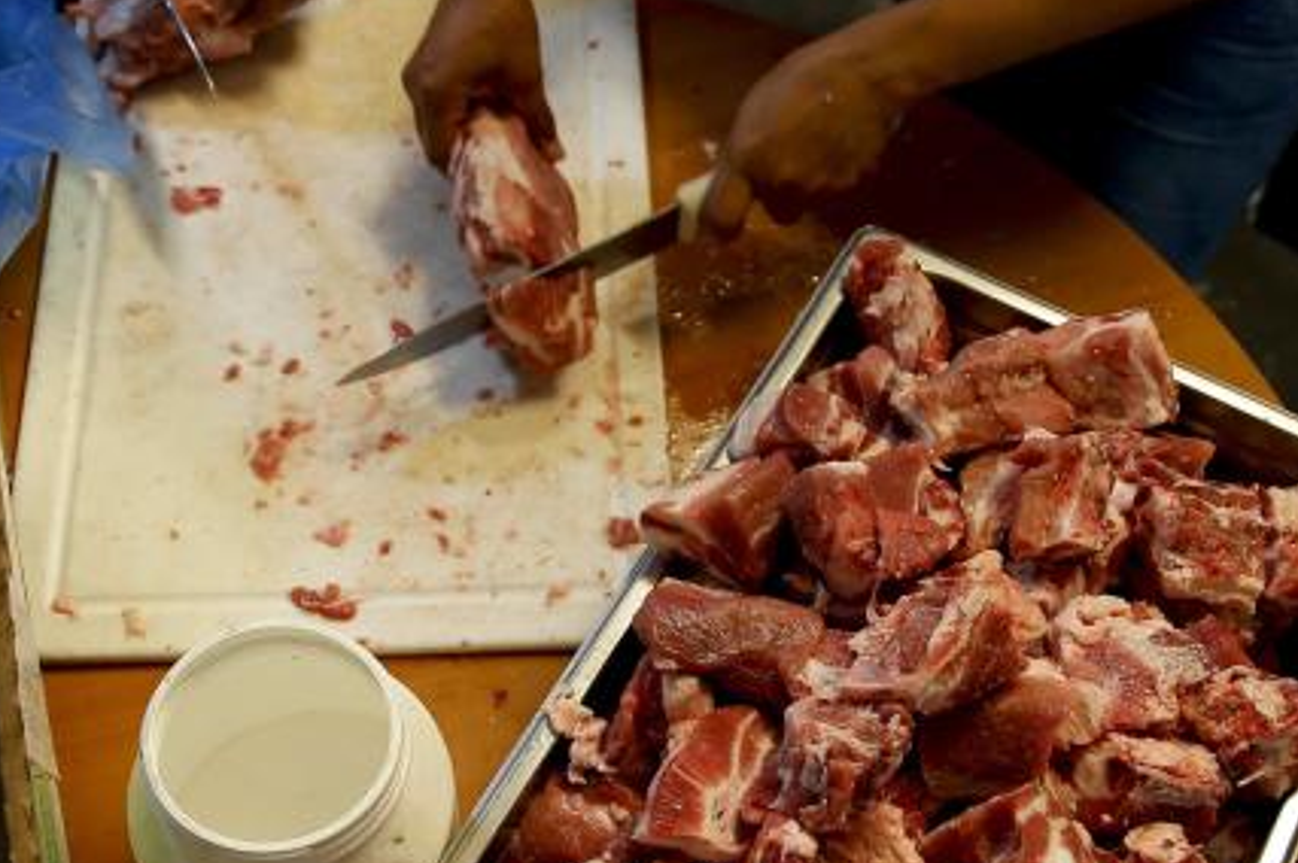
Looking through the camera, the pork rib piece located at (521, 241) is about 40.8 inches away.
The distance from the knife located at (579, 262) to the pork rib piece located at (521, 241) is 1.5 inches.
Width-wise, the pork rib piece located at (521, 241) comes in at 2.4 inches.
